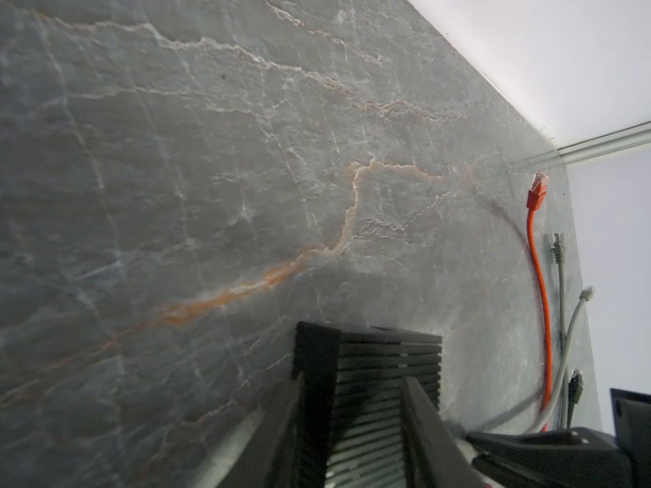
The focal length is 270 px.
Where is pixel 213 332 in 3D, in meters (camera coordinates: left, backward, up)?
(0.037, -0.096, -0.028)

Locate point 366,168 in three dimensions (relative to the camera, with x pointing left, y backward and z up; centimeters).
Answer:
(-2.3, -15.0, 3.9)

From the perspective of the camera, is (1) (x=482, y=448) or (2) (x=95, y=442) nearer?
(2) (x=95, y=442)

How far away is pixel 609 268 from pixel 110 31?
0.792 m

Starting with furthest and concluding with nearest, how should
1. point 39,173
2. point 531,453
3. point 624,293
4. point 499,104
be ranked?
1. point 624,293
2. point 499,104
3. point 531,453
4. point 39,173

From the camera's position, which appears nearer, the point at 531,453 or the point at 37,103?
the point at 37,103

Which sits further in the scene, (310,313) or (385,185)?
(385,185)

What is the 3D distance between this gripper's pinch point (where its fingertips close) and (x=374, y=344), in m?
0.020

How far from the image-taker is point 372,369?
0.329ft

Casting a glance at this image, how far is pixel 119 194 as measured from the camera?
85mm

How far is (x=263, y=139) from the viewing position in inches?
4.51

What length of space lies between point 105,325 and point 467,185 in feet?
0.794

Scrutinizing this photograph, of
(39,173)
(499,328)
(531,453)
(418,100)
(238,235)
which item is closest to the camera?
(39,173)

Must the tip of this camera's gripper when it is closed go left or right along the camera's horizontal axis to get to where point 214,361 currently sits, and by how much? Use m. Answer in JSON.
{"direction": "left", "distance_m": 0.043}

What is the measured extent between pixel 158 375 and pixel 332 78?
5.50 inches

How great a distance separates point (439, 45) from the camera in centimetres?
22.1

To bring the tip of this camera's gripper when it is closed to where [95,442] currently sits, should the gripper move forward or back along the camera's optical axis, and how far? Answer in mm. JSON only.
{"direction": "back", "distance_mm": 18}

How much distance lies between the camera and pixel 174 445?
0.284 feet

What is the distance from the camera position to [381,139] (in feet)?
0.529

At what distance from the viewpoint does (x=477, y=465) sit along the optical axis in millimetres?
166

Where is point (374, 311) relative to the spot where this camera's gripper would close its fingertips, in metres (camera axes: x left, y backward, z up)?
(-0.020, -0.049, 0.016)

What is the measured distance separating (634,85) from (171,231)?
603 millimetres

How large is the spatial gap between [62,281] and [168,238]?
25mm

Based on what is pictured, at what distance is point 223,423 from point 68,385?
0.043m

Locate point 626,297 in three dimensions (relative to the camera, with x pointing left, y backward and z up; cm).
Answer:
(-60.4, -50.4, -10.0)

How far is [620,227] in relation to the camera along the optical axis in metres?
0.510

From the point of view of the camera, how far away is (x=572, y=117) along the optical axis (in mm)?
438
